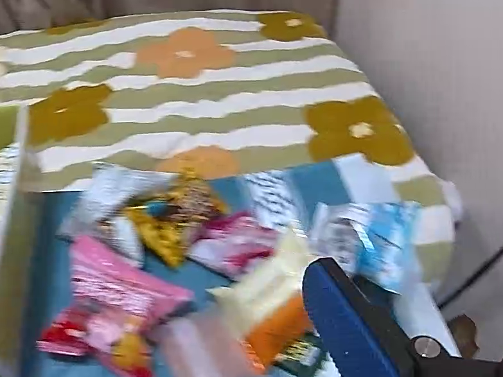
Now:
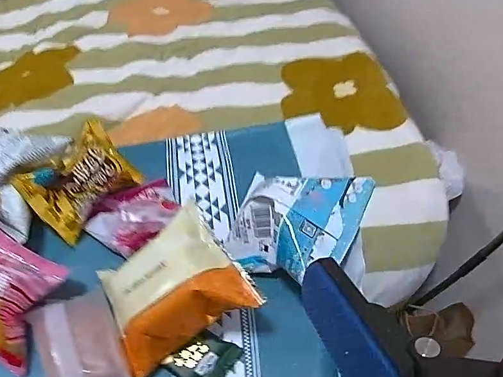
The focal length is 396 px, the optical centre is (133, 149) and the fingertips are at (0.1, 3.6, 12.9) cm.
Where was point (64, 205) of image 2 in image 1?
[170, 234]
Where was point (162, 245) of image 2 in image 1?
[277, 261]
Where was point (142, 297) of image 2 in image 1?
[264, 305]
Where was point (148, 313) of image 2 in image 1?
[270, 318]
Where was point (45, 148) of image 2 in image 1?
[153, 182]
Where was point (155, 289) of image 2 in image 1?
[274, 298]
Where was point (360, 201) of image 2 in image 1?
[414, 219]
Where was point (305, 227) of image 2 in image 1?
[378, 240]
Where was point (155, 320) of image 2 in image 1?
[276, 323]
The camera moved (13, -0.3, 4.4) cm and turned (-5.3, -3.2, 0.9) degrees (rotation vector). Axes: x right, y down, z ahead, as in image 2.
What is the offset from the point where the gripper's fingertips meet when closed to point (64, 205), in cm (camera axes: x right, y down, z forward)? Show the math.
Same point in image 1: (170, 234)
Lens distortion: small
With the camera's turn undone = (170, 234) rotated by (5.3, 3.2, -0.9) degrees = (193, 196)
Shift in x = 193 − 64 = 129 px
Pixels from centre = 193 − 133 = 60 px
Depth = (focal length × move right − pixels from centre × move ahead) / shift = (396 × 13 − 60 × 4.4) / 129 = (5148 − 264) / 129 = 4884 / 129 = 37.9 cm
Right of the camera ≈ -6.7 cm
Down from the camera ≈ 5.5 cm
From the fingertips = (right, down, depth) − fingertips = (-6.7, 5.5, 37.9) − (0.1, 3.6, 12.9) = (-6.8, 1.9, 25.0) cm
Would the fingertips close on that exact spot? no
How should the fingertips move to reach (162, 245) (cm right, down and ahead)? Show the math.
Same point in image 1: (277, 261)
Lens distortion: too large to triangulate
Depth by eye ≈ 28.4 cm
Right of the camera = (x − centre x) × depth / focal length = (162 − 133) × 28.4 / 396 = 2.1 cm
Down from the camera = (y − centre y) × depth / focal length = (245 − 149) × 28.4 / 396 = 6.9 cm
From the fingertips = (right, down, depth) − fingertips = (2.1, 6.9, 28.4) − (0.1, 3.6, 12.9) = (2.0, 3.3, 15.5) cm
Would the fingertips close on that exact spot? no
